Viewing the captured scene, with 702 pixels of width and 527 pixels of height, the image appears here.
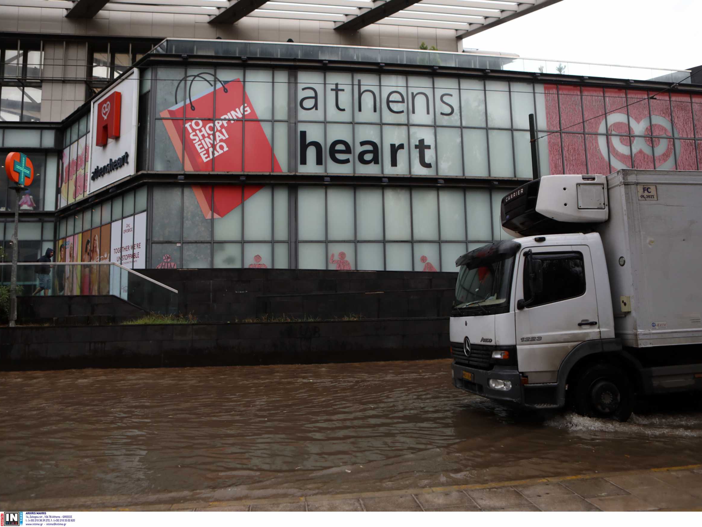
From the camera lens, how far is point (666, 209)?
7301mm

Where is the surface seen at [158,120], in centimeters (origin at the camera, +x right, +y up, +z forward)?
(-842, 627, 2330)

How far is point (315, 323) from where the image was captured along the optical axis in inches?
573

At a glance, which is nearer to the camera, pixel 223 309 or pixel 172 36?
pixel 223 309

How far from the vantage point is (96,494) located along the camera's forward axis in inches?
191

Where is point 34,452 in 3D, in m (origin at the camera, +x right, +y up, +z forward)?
(-3.75, -2.24, 6.33)

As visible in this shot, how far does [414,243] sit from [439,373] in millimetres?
12285

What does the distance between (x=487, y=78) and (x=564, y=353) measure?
21015 mm

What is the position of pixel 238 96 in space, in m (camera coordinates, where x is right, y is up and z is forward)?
(-4.97, 7.38, 23.52)

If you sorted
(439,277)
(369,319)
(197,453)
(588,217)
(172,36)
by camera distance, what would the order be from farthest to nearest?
(172,36), (439,277), (369,319), (588,217), (197,453)

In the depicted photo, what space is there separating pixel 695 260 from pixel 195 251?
63.0 feet

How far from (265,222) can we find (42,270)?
361 inches

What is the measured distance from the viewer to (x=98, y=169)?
88.0 feet

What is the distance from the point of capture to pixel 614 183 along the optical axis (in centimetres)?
743

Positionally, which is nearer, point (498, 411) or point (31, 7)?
point (498, 411)

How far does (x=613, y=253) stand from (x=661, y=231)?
2.26 feet

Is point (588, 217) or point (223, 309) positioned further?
point (223, 309)

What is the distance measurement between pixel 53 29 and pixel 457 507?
39.5 metres

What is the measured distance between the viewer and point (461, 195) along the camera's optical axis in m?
24.5

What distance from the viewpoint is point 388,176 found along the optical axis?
23.6m

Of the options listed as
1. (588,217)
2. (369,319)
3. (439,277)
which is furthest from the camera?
(439,277)

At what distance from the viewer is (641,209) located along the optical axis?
7.23 meters

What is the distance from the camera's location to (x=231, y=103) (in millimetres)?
23401
